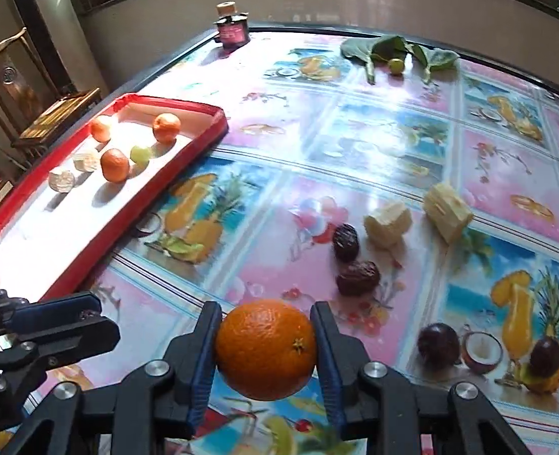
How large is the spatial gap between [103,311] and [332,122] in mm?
292

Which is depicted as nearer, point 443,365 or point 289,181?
point 443,365

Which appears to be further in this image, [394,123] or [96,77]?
[96,77]

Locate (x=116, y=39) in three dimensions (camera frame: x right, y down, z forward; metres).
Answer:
(-0.973, -1.156, 1.445)

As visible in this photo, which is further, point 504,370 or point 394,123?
point 394,123

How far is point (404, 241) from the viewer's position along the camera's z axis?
224mm

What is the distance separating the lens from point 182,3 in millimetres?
1178

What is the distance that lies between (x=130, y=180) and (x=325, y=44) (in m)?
0.396

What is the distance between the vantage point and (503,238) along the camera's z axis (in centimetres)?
21.1

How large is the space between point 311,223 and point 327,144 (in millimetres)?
100

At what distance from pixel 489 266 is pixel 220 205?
230 mm

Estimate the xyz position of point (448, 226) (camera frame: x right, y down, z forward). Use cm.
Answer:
(12.4, -0.1, 20.4)

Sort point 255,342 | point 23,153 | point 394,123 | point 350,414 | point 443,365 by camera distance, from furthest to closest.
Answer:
point 23,153, point 394,123, point 443,365, point 255,342, point 350,414

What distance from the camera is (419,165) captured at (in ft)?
0.882

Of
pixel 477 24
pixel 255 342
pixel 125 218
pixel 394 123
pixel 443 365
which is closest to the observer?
pixel 255 342

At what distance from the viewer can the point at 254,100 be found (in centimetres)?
37.4

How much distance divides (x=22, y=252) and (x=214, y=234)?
241mm

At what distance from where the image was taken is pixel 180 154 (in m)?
0.277

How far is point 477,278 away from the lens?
196 millimetres

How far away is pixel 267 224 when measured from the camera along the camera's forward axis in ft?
0.814

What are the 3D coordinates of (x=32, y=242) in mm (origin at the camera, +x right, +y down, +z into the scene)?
(-281, 15, 272)

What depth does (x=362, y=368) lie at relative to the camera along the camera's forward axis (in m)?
0.077

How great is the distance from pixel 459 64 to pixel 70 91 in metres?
1.932
